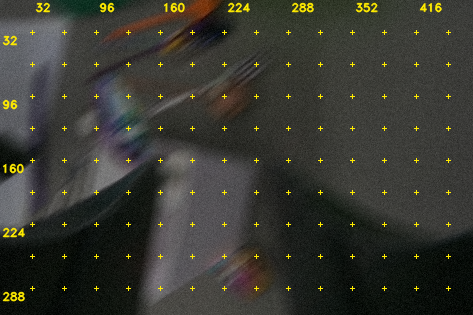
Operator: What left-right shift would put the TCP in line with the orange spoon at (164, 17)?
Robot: 66 millimetres to the left
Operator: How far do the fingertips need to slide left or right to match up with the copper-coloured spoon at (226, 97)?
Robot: 9 millimetres to the right
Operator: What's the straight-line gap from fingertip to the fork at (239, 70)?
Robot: ~213 millimetres
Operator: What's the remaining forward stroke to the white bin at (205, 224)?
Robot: ~13 millimetres
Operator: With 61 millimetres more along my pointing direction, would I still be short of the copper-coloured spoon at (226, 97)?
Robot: yes
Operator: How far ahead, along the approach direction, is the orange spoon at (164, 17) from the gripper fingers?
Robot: ~274 millimetres
